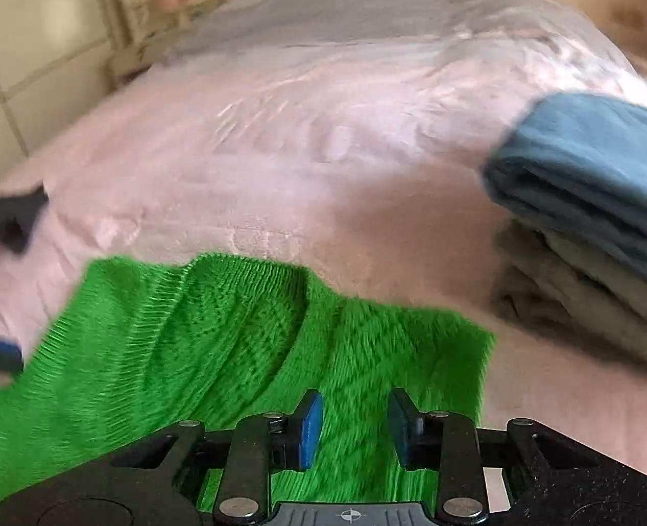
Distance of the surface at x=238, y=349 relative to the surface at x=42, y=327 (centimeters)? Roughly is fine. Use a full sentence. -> The vector from the surface at x=42, y=327 to the surface at x=238, y=349 has a length of 22 centimetres.
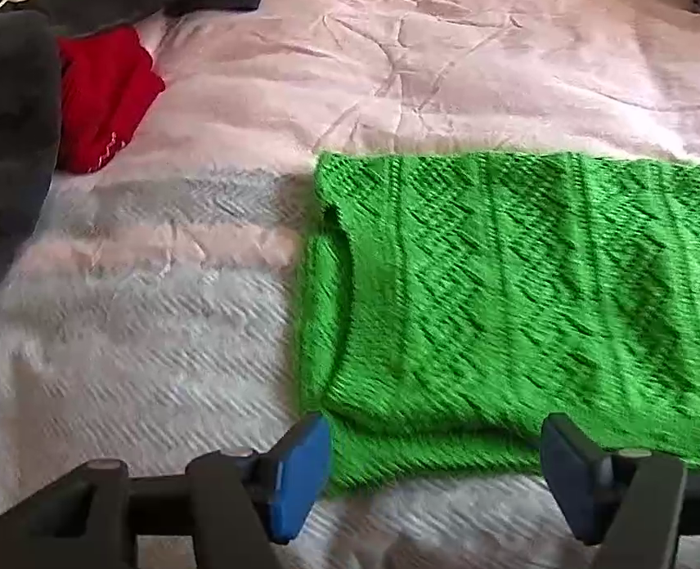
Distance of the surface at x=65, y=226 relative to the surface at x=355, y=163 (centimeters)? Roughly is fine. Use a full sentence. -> The vector from the surface at x=355, y=163 to the surface at x=65, y=226 has a length of 29 centimetres.
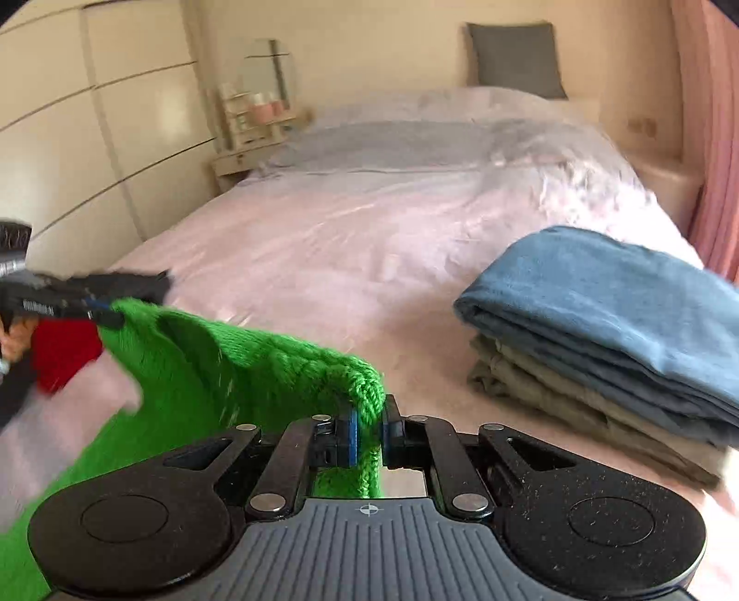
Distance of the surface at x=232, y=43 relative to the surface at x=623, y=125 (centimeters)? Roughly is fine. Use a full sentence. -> The vector from the surface at x=623, y=125 to the surface at x=232, y=43 has a length of 213 centimetres.
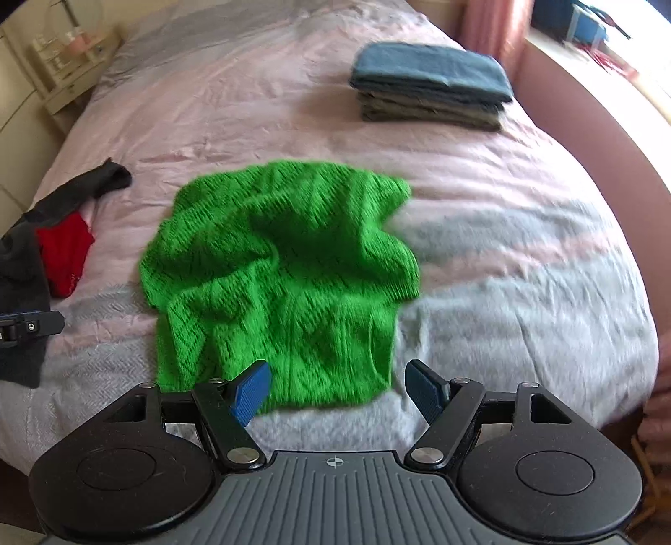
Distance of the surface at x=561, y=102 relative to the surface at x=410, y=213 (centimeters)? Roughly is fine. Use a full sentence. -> The vector from the surface at x=410, y=213 to the surface at x=561, y=102 has a length of 122 centimetres.
